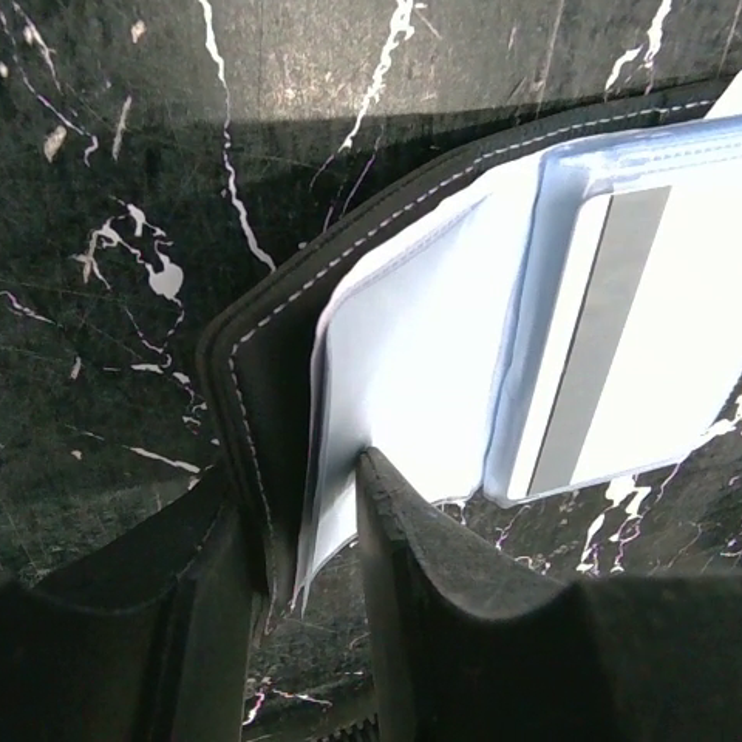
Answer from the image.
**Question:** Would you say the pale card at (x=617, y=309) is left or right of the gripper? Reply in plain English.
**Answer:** Should be right.

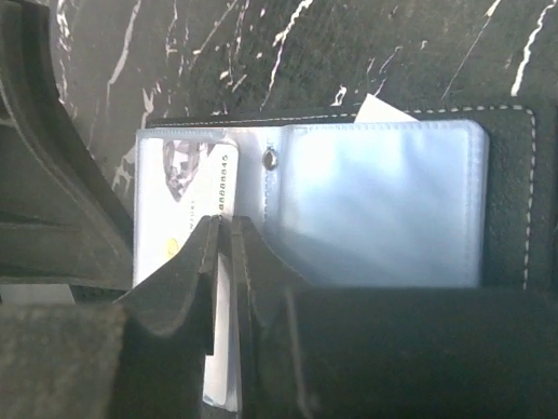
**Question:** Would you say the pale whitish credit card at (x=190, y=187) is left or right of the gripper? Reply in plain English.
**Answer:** Should be left.

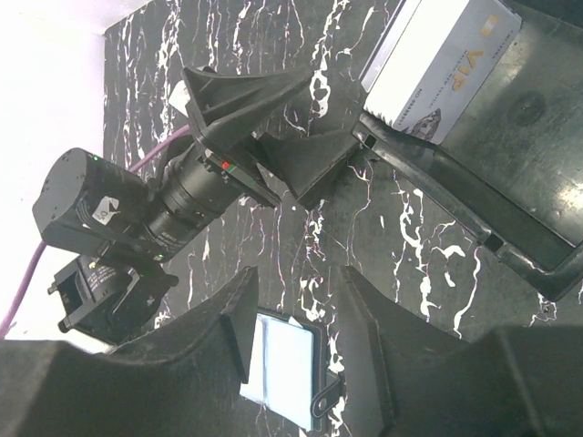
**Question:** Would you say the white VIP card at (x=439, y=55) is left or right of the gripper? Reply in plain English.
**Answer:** Should be right.

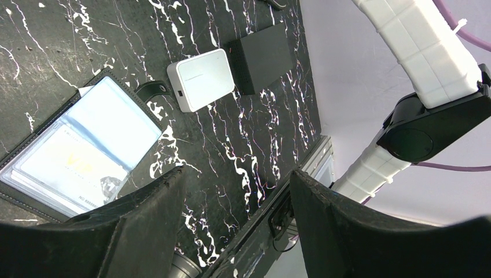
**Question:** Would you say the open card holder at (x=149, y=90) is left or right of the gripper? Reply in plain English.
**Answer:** Should be left.

